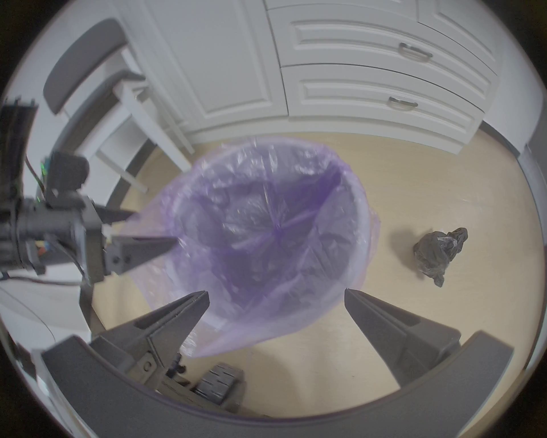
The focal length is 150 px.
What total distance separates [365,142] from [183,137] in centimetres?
77.0

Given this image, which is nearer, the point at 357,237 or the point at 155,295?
the point at 357,237

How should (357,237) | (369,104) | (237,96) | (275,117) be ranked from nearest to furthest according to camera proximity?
1. (357,237)
2. (369,104)
3. (237,96)
4. (275,117)

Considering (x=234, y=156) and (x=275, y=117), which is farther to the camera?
(x=275, y=117)

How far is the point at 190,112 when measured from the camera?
49.3cm

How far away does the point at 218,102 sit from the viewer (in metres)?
0.455

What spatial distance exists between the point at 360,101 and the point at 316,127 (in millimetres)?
192

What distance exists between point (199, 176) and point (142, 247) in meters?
0.127

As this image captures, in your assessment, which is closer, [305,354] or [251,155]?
[251,155]

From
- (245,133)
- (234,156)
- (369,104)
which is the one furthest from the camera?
(245,133)

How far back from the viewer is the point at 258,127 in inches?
21.86

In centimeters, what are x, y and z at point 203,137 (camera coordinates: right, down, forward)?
(-34.5, -40.7, 63.5)

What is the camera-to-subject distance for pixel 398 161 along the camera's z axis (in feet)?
1.313

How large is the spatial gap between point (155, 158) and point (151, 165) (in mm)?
65

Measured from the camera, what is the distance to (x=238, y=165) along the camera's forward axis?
0.673 feet

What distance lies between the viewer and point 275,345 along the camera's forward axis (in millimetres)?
272

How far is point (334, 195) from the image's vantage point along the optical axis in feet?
0.500

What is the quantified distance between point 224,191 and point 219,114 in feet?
1.639

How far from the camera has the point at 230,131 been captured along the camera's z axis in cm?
58.9

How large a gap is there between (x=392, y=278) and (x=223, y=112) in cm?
77.3

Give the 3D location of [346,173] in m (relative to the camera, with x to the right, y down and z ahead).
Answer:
(0.075, -0.047, 0.139)

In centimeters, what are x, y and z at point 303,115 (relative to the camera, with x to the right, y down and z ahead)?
(10.8, -37.4, 46.2)

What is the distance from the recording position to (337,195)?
0.148m
